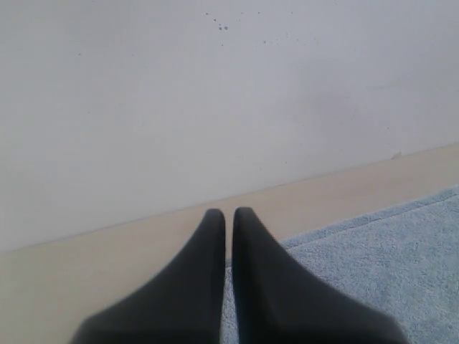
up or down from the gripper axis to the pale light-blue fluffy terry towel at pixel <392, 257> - down
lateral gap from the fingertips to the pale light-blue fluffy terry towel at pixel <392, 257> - 20.3 cm right
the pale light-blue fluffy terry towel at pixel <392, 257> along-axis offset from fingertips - 27.1 cm
